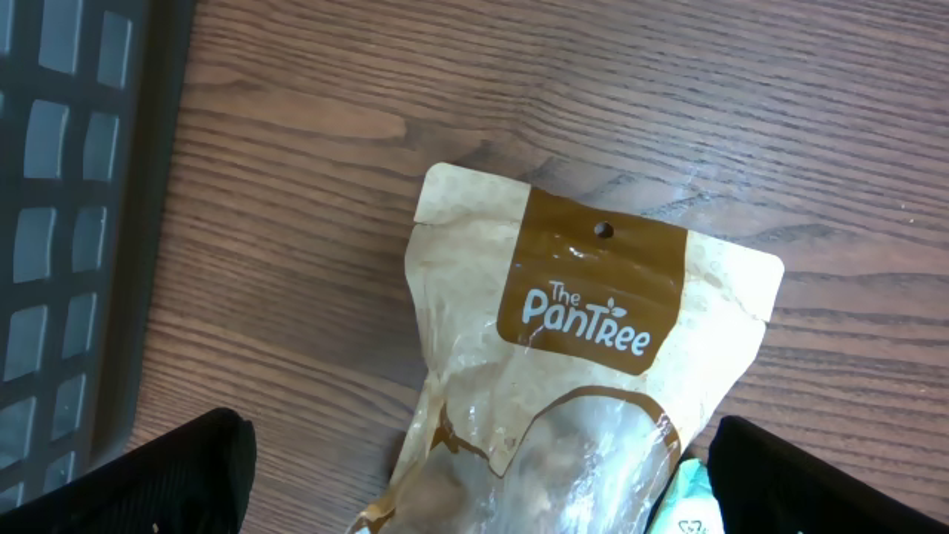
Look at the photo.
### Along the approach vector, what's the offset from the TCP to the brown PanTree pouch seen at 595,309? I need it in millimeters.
I'd say 86 mm.

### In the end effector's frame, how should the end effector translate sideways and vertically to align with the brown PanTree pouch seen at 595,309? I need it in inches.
To line the gripper up with the brown PanTree pouch seen at 595,309 in its own frame, it should move 1.8 in to the right and 0.9 in down.

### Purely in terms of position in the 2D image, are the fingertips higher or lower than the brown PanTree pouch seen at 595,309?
In the 2D image, the fingertips appear lower than the brown PanTree pouch seen at 595,309.

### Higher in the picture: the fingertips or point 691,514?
The fingertips are higher in the picture.

